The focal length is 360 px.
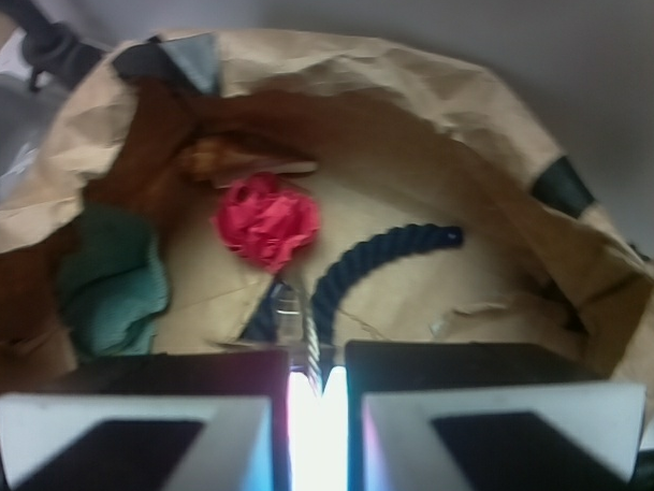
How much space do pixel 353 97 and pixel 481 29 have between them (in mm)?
54

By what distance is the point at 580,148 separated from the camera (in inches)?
6.19

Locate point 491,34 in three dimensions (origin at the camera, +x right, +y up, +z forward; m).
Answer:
(0.062, 0.079, 0.130)

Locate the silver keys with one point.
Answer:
(311, 346)

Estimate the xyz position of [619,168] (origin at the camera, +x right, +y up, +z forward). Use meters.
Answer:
(0.132, 0.035, 0.155)

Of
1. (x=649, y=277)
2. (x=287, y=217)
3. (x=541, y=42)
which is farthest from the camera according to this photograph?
(x=287, y=217)

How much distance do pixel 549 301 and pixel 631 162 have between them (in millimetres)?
83

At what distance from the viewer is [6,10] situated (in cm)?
18.6

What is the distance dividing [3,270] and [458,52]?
20.2cm

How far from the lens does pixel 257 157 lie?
0.213 m

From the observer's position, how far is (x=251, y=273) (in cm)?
21.3

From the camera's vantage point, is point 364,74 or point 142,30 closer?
point 364,74

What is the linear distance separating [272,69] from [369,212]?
0.113 meters

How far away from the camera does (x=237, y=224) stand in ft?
0.576

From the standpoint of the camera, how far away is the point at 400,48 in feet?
0.439

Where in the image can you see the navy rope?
[377, 258]

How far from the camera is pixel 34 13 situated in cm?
20.4

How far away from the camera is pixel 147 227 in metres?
0.192

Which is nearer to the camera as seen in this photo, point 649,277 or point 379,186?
point 649,277
